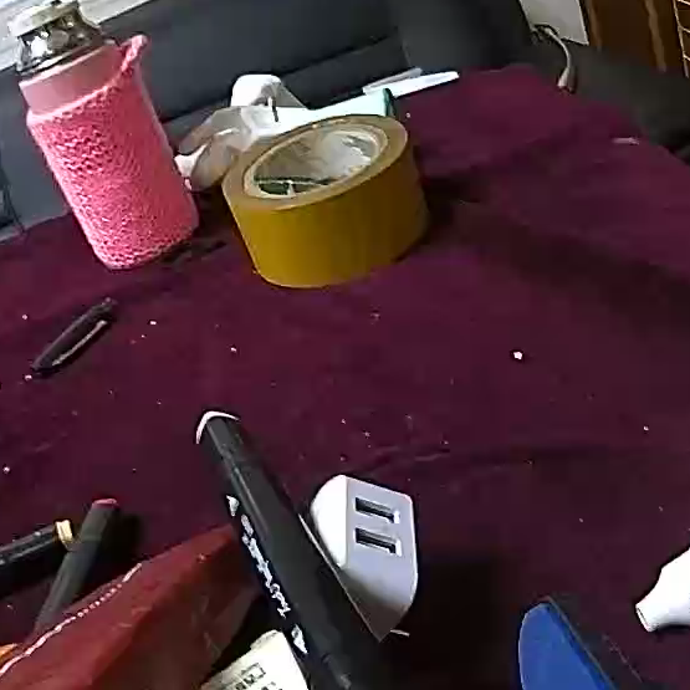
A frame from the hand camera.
From the camera's angle, does the yellow tape roll @ (330,199) head right if it's pushed at the pink bottle @ (96,126)? -> no
Suppose a caption reads 'the pink bottle @ (96,126) appears on the right side of the yellow tape roll @ (330,199)'. Is the caption correct? -> no
Is it true that the black pen @ (81,333) is anywhere but the left half of the image? -> no
